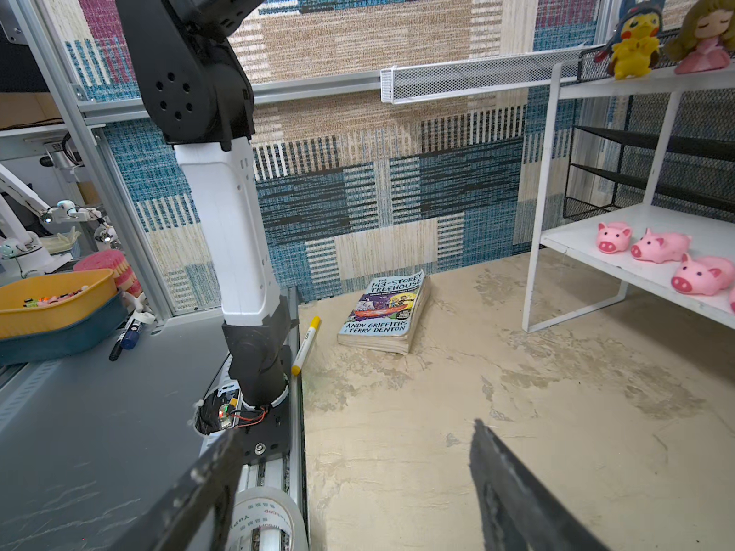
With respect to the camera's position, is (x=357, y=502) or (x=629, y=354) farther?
(x=629, y=354)

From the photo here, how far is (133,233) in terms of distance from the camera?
614mm

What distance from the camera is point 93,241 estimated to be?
3.755ft

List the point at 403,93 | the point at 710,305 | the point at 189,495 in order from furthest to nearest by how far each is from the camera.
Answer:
1. the point at 403,93
2. the point at 710,305
3. the point at 189,495

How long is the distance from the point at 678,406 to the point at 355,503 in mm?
395

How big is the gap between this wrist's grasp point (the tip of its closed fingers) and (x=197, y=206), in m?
0.293

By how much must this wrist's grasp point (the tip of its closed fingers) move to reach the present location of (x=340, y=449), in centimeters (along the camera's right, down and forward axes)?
(-3.0, 15.2, 29.0)

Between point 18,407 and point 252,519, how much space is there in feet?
1.648

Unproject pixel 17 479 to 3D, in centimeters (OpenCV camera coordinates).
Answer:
(-45.8, 24.9, 39.1)

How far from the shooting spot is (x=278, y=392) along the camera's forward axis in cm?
43.9

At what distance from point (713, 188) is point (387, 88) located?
569mm

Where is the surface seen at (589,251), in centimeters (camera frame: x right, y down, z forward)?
(27.1, -2.8, 39.0)

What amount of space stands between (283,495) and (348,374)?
20.3cm

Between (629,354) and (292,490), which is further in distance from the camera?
(629,354)

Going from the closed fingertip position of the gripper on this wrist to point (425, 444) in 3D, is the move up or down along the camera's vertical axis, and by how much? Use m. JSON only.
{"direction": "down", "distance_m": 0.141}

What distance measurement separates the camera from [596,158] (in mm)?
732

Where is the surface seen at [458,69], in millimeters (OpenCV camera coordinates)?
(172, -369, 596)

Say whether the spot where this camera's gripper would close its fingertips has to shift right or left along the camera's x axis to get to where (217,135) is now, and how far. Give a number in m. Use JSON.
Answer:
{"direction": "left", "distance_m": 0.130}

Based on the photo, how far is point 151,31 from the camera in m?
0.230

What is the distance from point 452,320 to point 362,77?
457 mm

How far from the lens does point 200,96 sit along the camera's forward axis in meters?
0.247

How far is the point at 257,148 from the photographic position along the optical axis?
0.616m

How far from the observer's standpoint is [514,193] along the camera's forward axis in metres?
0.775

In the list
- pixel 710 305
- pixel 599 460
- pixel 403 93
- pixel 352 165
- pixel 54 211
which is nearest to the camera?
pixel 710 305

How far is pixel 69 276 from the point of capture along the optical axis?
2.224 ft

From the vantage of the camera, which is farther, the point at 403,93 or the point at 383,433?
the point at 403,93

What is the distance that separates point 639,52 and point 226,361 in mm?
669
